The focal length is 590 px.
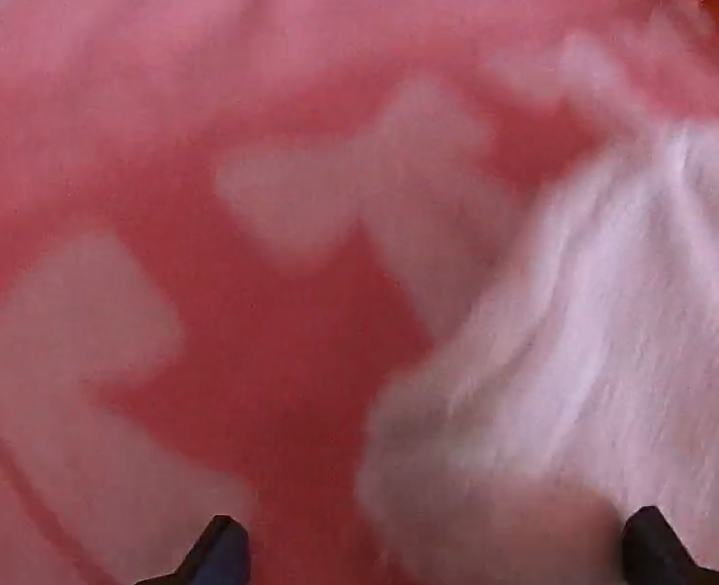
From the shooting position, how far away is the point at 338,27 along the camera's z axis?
0.760 feet

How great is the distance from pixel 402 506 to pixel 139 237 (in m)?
0.10

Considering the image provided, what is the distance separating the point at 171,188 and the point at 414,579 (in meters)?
0.12

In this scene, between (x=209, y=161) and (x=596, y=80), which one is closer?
(x=209, y=161)

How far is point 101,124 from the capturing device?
166mm

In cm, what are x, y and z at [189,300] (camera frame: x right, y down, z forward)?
(-4.3, 0.1, 14.5)

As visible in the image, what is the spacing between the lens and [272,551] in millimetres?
117

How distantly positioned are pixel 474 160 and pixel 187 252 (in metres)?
0.11

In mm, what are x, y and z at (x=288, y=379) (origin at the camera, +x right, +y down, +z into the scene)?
(-17, 21, 141)

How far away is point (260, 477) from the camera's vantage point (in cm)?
12.6

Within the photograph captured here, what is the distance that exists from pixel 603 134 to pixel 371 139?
0.13 m

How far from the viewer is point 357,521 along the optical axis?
0.416 feet

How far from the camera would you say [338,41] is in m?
0.23

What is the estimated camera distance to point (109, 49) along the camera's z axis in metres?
0.18

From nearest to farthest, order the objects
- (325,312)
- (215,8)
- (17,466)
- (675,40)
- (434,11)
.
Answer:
(17,466) < (325,312) < (215,8) < (434,11) < (675,40)

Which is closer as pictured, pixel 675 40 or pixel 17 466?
pixel 17 466

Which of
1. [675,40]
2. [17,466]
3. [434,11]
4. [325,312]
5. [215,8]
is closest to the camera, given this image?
[17,466]

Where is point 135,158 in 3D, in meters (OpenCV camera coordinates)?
(-0.067, -0.041, 0.164)

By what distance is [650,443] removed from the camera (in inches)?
5.94

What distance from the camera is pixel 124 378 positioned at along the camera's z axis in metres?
0.13

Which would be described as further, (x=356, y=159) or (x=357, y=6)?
(x=357, y=6)

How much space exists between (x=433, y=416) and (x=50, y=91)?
15.7 cm

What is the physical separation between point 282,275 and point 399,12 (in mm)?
166
